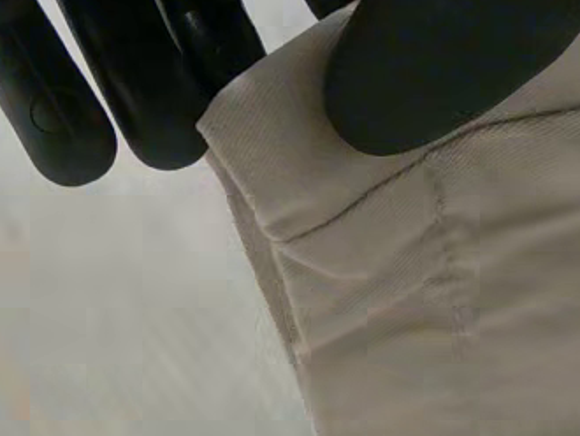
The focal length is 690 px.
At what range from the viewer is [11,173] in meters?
0.666

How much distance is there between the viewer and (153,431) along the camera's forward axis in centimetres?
57.6

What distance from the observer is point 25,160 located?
0.671m

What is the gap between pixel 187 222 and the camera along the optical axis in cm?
63.9

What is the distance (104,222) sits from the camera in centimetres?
64.3

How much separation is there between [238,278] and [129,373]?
124mm

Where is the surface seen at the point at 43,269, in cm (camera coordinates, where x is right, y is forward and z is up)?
(-22.8, 63.0, -4.8)

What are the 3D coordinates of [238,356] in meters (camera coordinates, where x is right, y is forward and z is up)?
(-0.045, 0.594, -0.117)

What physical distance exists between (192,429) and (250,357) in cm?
7.5

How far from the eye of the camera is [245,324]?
603 millimetres

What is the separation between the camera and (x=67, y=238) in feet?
2.098

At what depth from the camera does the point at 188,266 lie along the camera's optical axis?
62.5 cm

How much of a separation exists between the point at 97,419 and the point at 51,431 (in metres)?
0.040

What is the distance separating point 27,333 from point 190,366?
0.498 feet

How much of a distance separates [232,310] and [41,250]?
7.51 inches

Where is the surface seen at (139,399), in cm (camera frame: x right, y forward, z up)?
(-12.7, 58.5, -15.2)

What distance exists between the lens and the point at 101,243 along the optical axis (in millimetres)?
636
